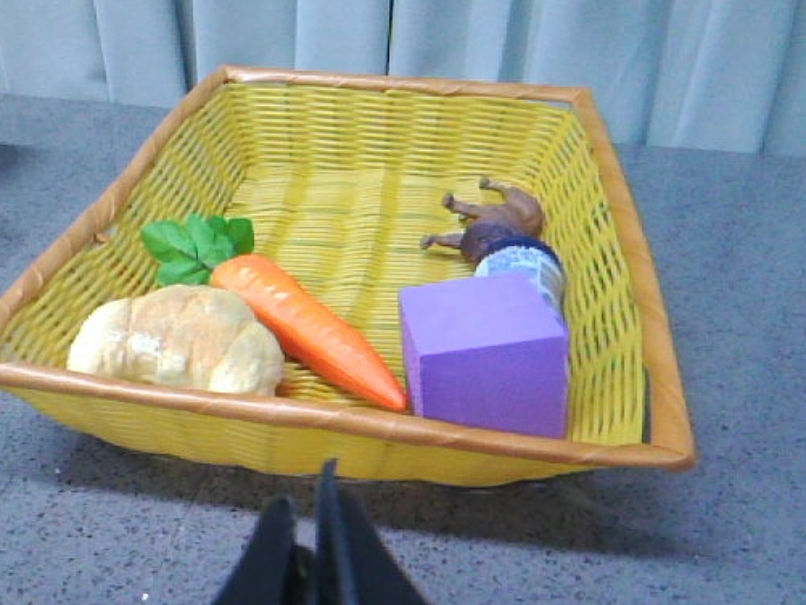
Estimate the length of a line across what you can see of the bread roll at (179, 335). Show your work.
Real size ≈ 9.2 cm
Edge pixels: (81, 325), (278, 346)
Size in pixels = √((278 - 81)² + (346 - 325)²) = 198 px
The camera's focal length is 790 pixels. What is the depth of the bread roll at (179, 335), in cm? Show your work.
Distance from the camera = focal length × real size / size in pixels = 790 × 9.2 / 198 = 36.7 cm
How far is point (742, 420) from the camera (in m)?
0.401
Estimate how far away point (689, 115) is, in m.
0.699
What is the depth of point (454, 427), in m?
0.298
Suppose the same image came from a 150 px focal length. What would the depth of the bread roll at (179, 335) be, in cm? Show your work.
Distance from the camera = focal length × real size / size in pixels = 150 × 9.2 / 198 = 7.0 cm
